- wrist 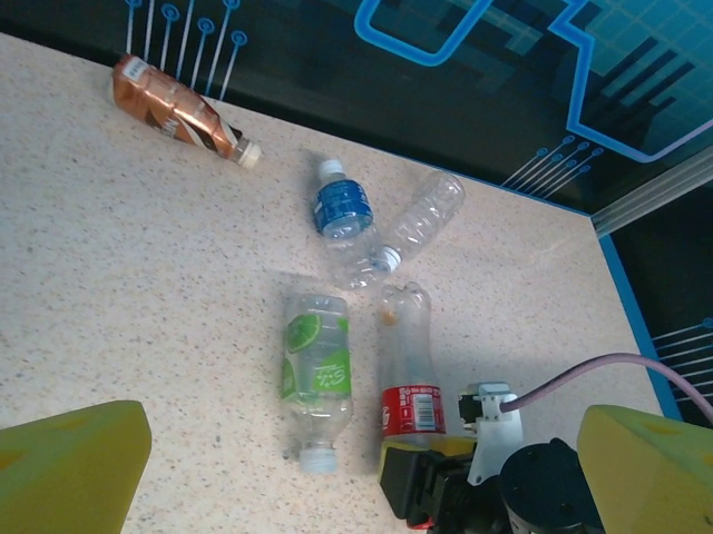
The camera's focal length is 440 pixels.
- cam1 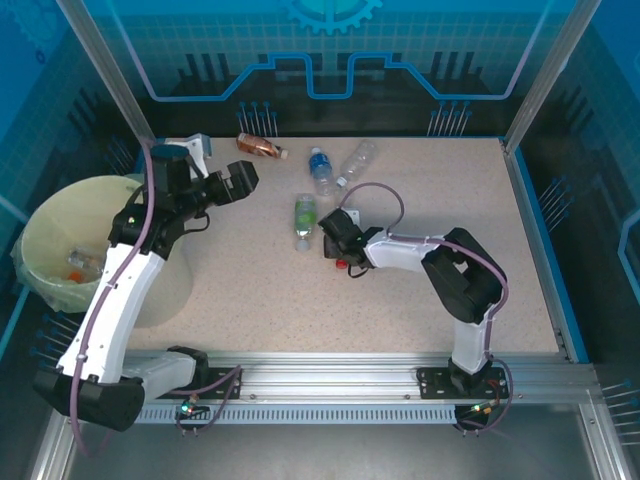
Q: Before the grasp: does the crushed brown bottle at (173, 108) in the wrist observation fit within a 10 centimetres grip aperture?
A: Yep
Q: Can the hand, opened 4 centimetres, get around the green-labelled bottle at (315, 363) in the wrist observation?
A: Nope
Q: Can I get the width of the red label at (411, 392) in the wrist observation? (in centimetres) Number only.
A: 5.8
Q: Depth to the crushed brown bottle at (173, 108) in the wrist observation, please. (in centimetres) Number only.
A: 45.0
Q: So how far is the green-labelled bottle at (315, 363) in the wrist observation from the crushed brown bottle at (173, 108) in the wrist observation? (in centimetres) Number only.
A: 30.2
